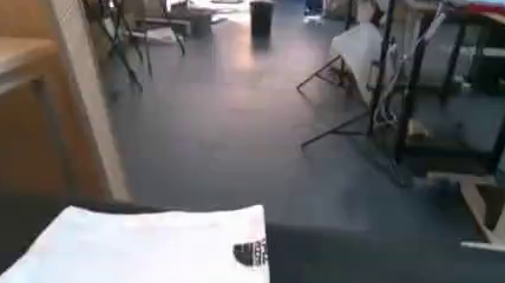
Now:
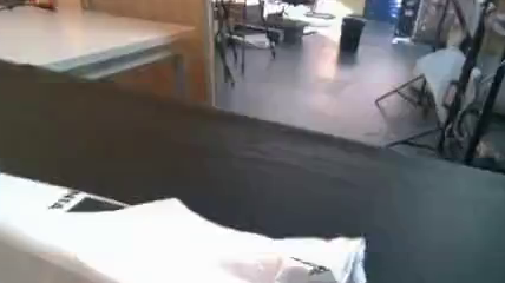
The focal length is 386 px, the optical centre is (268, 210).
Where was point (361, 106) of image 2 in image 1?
[283, 96]
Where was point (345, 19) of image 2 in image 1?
[252, 2]
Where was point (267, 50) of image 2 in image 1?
[174, 45]
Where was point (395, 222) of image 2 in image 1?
out of view
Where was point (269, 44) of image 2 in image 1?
[176, 38]
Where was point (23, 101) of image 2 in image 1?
out of view
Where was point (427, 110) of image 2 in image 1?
[350, 91]
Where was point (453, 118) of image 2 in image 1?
[378, 99]
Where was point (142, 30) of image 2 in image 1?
out of view
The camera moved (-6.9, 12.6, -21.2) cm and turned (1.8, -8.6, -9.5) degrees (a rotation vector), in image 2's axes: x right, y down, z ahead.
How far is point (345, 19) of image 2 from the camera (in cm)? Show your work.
Same point in image 1: (252, 2)
Lens distortion: small
Without the rotation = (252, 2) rotated by (-1.8, 8.6, 9.5) degrees = (343, 20)
Parallax in x = 343 - 345 = -2 px, too small to triangulate
Depth ~ 484.4 cm
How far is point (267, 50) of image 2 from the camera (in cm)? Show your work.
Same point in image 1: (174, 45)
Lens distortion: small
Without the rotation = (174, 45) rotated by (-1.8, 8.6, 9.5) degrees = (261, 54)
Parallax in x = 261 - 267 = -6 px, too small to triangulate
Depth ~ 465.0 cm
